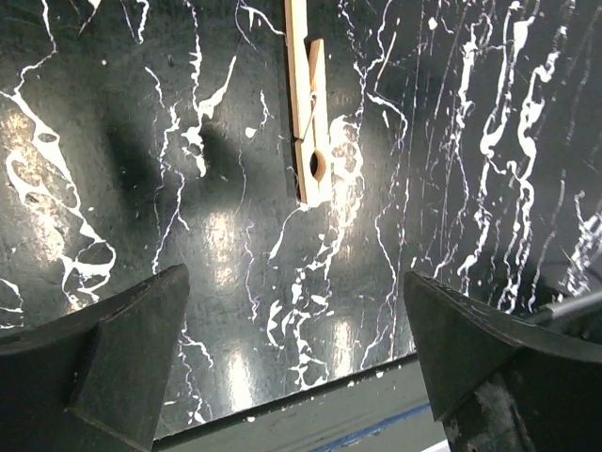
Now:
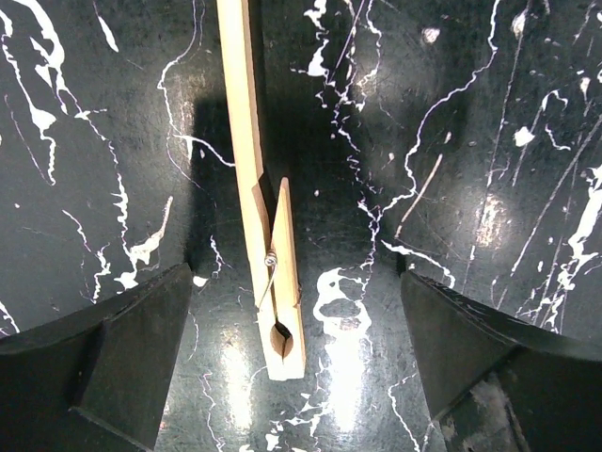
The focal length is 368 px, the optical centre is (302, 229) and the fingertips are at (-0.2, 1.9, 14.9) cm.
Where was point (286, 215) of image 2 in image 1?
[323, 63]
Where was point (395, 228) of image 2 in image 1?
[374, 83]
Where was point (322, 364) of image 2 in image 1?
[333, 203]
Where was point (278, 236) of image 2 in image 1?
[318, 78]
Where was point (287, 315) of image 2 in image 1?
[322, 143]
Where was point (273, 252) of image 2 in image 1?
[314, 90]
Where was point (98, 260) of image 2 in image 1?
[169, 116]
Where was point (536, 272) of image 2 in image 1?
[446, 115]
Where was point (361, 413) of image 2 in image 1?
[358, 247]
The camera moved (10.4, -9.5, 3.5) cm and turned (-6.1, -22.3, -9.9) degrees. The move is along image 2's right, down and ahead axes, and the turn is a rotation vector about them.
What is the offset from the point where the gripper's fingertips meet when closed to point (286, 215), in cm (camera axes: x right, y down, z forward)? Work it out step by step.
Match in image 1: (323, 63)
Lens distortion: small
Corrected for the turn = (323, 63) rotated by (6.1, 22.3, 9.9) degrees = (524, 9)
Disparity in x = 524 - 286 = 238 px
Pixels from centre = 524 - 302 = 222 px
Depth = (focal length * move right - pixels from centre * move ahead) / disparity = (368 * 10.4 - 222 * 3.5) / 238 = (3827.2 - 777) / 238 = 3050.2 / 238 = 12.8 cm
Right of the camera = (x - centre x) * depth / focal length = (286 - 302) * 12.8 / 368 = -0.6 cm
Down from the camera = (y - centre y) * depth / focal length = (215 - 229) * 12.8 / 368 = -0.5 cm
From the fingertips = (right, down, depth) - fingertips = (-0.6, -0.5, 12.8) - (-0.2, 1.9, 14.9) = (-0.4, -2.4, -2.1) cm
Between the fingers? no
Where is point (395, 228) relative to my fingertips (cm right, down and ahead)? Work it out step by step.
Match in image 1: (374, 83)
Lens distortion: small
Corrected for the turn = (374, 83) rotated by (6.1, 22.3, 9.9) degrees = (590, 33)
Disparity in x = 590 - 395 = 195 px
Pixels from centre = 590 - 302 = 288 px
Depth = (focal length * move right - pixels from centre * move ahead) / disparity = (368 * 10.4 - 288 * 3.5) / 195 = (3827.2 - 1008) / 195 = 2819.2 / 195 = 14.5 cm
Right of the camera = (x - centre x) * depth / focal length = (395 - 302) * 14.5 / 368 = 3.7 cm
Down from the camera = (y - centre y) * depth / focal length = (228 - 229) * 14.5 / 368 = 0.0 cm
From the fingertips = (right, down, depth) - fingertips = (3.7, 0.0, 14.5) - (-0.2, 1.9, 14.9) = (3.9, -1.9, -0.4) cm
Between the fingers? maybe
